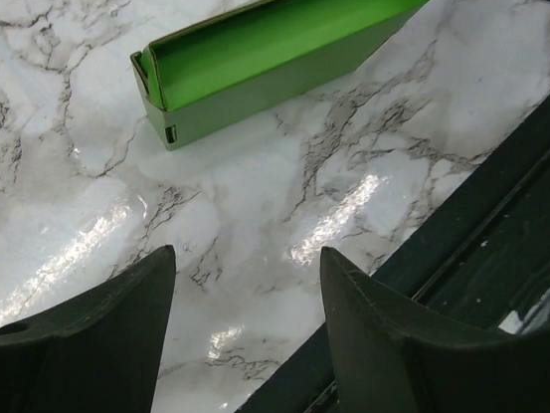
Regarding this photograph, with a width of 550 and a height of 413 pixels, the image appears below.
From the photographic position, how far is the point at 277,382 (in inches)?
8.80

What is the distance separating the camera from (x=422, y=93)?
0.839 feet

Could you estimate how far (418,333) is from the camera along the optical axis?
0.07 metres

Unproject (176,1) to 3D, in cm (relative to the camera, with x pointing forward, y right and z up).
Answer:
(22.4, -5.8, 12.0)

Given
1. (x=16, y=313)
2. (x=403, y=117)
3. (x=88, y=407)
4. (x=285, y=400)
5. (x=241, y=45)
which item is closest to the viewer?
(x=88, y=407)

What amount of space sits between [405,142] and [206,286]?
5.98 inches

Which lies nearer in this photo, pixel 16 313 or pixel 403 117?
pixel 16 313

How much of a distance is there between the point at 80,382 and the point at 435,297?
8.95 inches

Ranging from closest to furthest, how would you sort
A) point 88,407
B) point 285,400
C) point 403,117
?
point 88,407
point 285,400
point 403,117

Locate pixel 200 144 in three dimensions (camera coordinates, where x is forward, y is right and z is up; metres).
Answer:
(0.221, -0.043, 0.035)

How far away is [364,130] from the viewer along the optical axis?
24.5cm

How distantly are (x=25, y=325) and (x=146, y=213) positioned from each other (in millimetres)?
141

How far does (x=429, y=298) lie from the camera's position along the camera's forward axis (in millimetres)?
248

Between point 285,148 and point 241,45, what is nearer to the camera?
point 241,45

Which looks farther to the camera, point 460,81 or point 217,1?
point 460,81

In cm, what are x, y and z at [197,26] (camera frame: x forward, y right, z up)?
(14.2, -2.9, 6.6)

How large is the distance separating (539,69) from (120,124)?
11.20 inches

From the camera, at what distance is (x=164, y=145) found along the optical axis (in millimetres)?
217

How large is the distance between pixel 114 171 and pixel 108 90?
1.80 inches

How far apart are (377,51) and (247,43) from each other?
0.13 meters

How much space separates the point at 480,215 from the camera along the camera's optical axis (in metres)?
0.26

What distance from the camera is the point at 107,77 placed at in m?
0.21

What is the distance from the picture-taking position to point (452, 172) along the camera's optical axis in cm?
25.6
